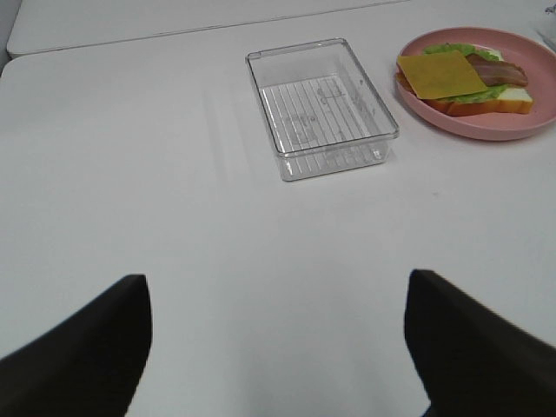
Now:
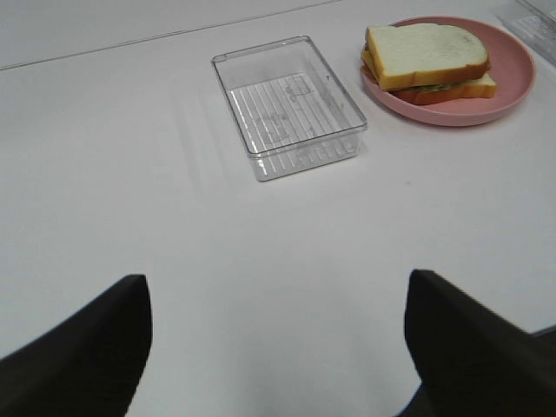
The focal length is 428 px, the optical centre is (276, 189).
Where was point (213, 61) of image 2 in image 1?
[247, 58]
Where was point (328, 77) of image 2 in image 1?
[362, 82]
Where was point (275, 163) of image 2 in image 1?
[302, 164]
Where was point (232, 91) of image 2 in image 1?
[263, 89]
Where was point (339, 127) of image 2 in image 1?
[368, 132]
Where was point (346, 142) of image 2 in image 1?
[374, 149]
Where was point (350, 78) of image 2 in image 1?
[383, 84]
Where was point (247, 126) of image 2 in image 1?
[275, 125]
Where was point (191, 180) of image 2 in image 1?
[217, 174]
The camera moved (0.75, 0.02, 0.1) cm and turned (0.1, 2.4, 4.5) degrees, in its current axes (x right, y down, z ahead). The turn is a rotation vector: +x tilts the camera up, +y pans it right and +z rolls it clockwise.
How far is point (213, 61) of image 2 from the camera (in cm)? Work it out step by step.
Match in image 1: (247, 58)
Lens distortion: small
Corrected for the turn = (247, 58) rotated by (-0.1, -2.4, -4.5) degrees = (219, 62)
Shift in x = 219 - 213 = 6 px, too small to triangulate
Depth by eye ≈ 54.3 cm
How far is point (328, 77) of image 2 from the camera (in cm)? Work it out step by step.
Match in image 1: (362, 82)
Lens distortion: small
Corrected for the turn = (362, 82) rotated by (-0.1, -2.4, -4.5) degrees = (335, 78)
Shift in x = 335 - 328 = 7 px, too small to triangulate
Depth by eye ≈ 51.8 cm
